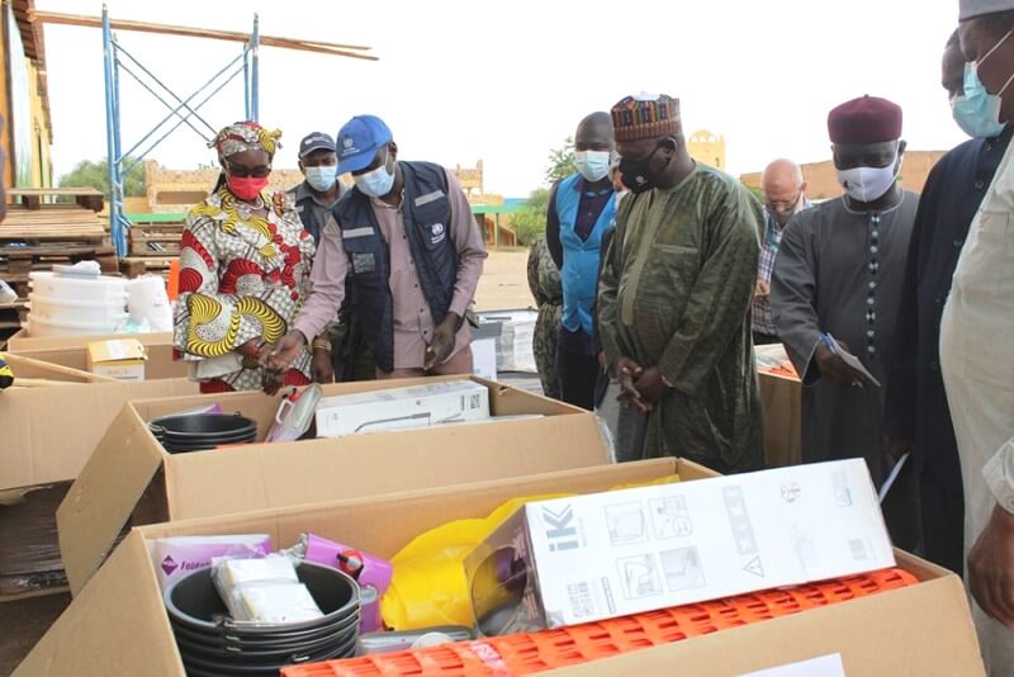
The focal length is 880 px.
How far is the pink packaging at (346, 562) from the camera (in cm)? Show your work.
Edge pixels: (299, 537), (383, 627)
True size: about 21.1 cm
Apparent size = sqrt((383 - 299)^2 + (627 - 537)^2) = 123 px
Depth = focal length * true size / apparent size = 880 * 21.1 / 123 = 151.0 cm
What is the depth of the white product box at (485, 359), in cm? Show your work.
Edge pixels: (485, 338), (486, 379)
True size: about 22.5 cm
Apparent size = sqrt((486 - 485)^2 + (379 - 338)^2) = 41 px
Depth = focal length * true size / apparent size = 880 * 22.5 / 41 = 482.9 cm
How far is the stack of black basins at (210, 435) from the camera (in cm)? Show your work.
Edge pixels: (155, 437), (256, 423)
True size: about 26.4 cm
Apparent size = sqrt((256 - 155)^2 + (437 - 423)^2) = 102 px
Depth = focal length * true size / apparent size = 880 * 26.4 / 102 = 227.8 cm
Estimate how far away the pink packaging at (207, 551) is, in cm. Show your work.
Edge pixels: (157, 575), (268, 535)
True size: about 19.7 cm
Apparent size = sqrt((268 - 157)^2 + (575 - 535)^2) = 118 px
Depth = focal length * true size / apparent size = 880 * 19.7 / 118 = 146.9 cm
